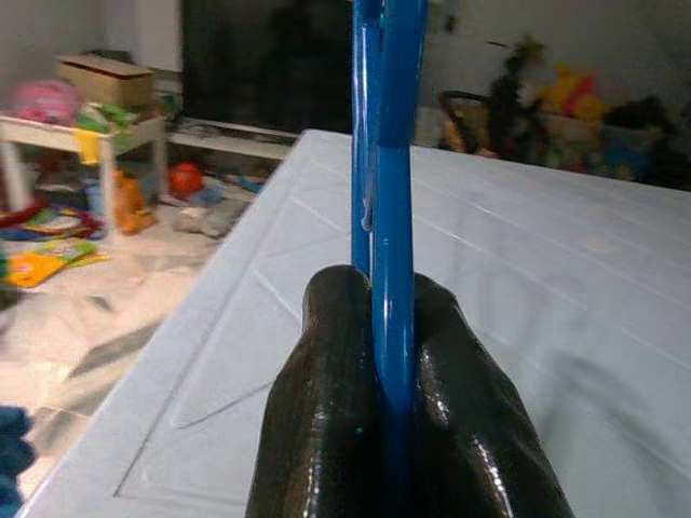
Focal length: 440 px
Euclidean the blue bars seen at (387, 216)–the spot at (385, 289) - 0.013 m
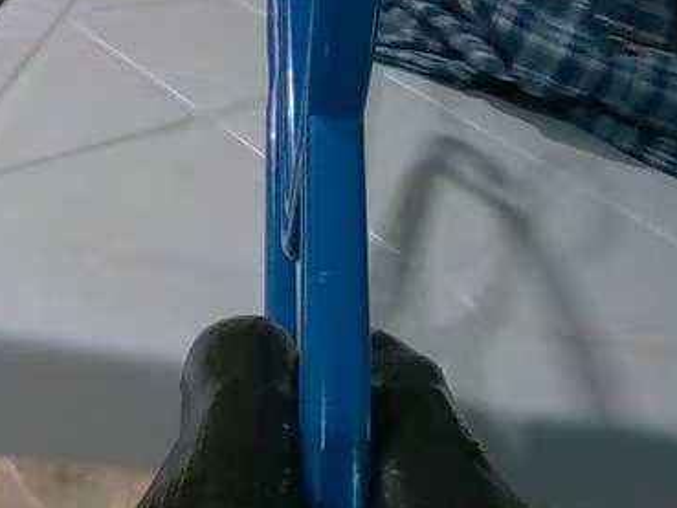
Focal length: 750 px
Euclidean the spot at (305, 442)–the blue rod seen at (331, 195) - 0.027 m
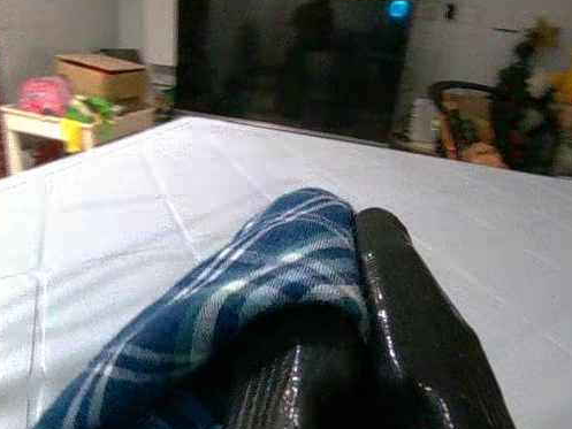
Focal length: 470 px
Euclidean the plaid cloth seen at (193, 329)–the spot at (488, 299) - 0.357 m
